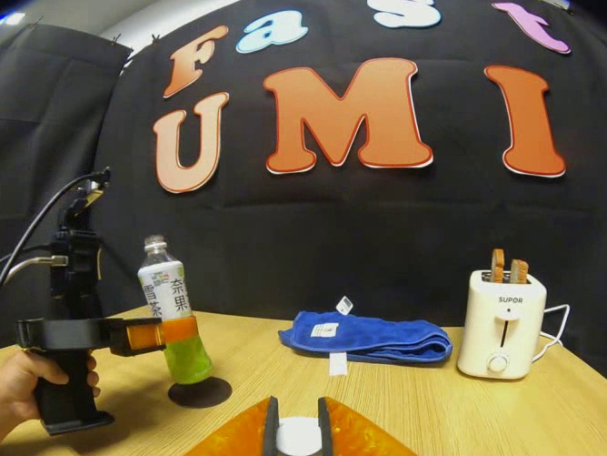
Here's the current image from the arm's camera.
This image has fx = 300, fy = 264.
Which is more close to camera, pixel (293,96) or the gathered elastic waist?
I'd need a view that shows the gathered elastic waist, and this one doesn't.
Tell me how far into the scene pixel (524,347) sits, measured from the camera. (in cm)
I'd estimate 27.7 cm.
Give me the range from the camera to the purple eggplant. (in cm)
I don't see a purple eggplant.
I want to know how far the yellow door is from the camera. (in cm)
I can't tell, because I don't see any yellow door.
